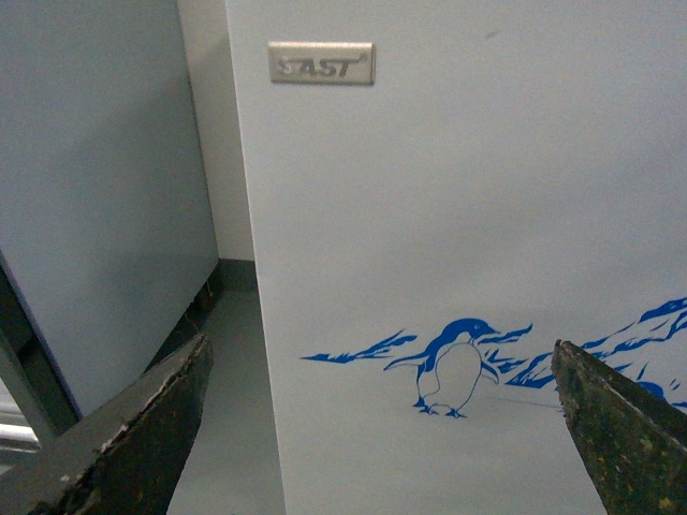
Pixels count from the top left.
### The penguin decal located at column 457, row 365, relative to the gripper: left side or right side?
Right

### How far does the hand need to go straight ahead to be even with the penguin decal located at column 457, row 365?
0.210 meters

### What vertical correction in the tool frame aligns the tool tip with the penguin decal located at column 457, row 365?
0.202 meters down

